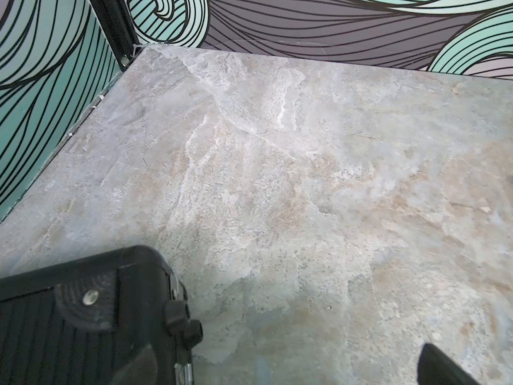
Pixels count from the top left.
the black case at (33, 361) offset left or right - left 10.3 centimeters
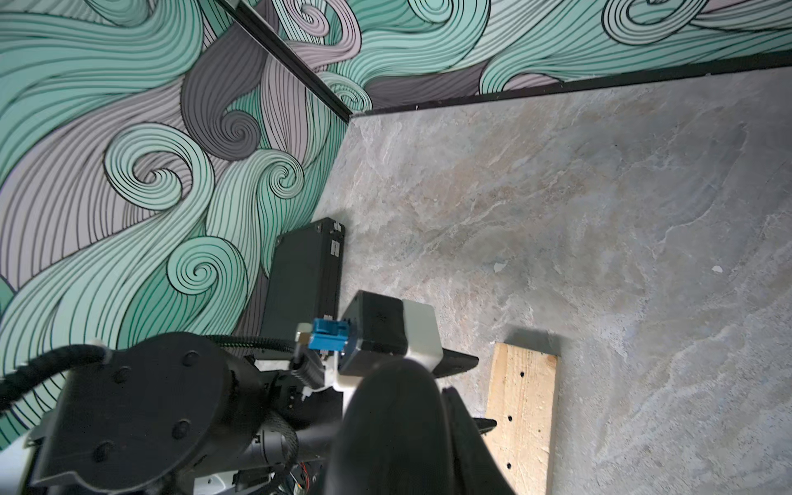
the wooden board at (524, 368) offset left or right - right 15.4 centimeters
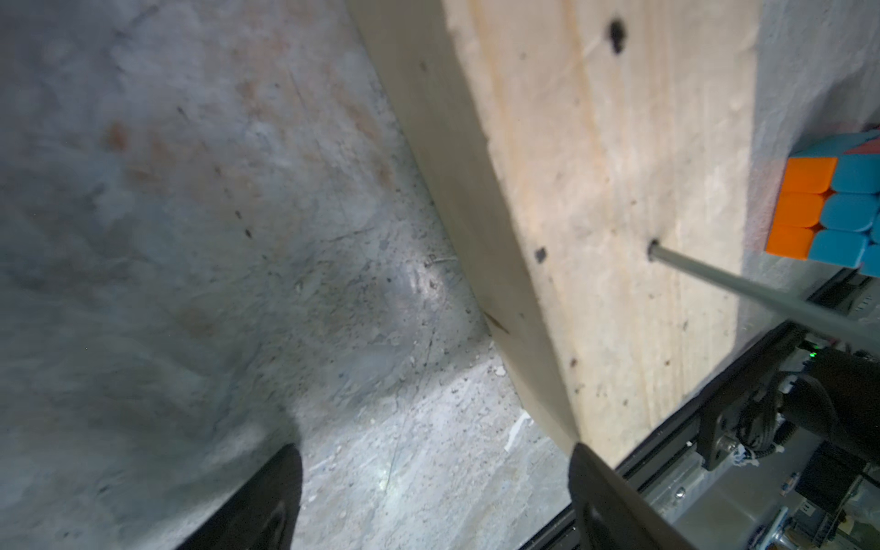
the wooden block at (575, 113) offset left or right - right 2.7 centimeters
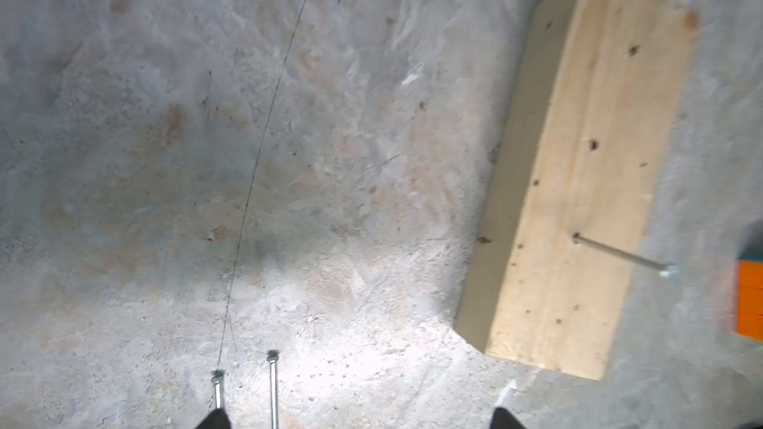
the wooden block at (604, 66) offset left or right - right 13.2 centimeters
